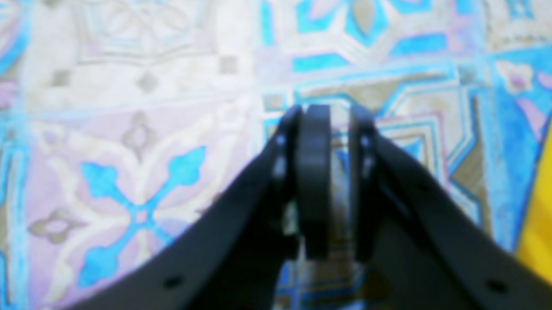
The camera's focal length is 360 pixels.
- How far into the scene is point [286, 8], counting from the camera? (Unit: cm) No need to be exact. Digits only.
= 16
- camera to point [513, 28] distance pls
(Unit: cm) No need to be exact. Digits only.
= 14
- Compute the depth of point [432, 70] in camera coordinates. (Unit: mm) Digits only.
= 142
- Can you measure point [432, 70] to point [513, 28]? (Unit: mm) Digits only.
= 38
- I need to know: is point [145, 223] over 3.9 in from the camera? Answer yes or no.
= Yes.
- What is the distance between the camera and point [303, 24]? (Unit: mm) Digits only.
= 154
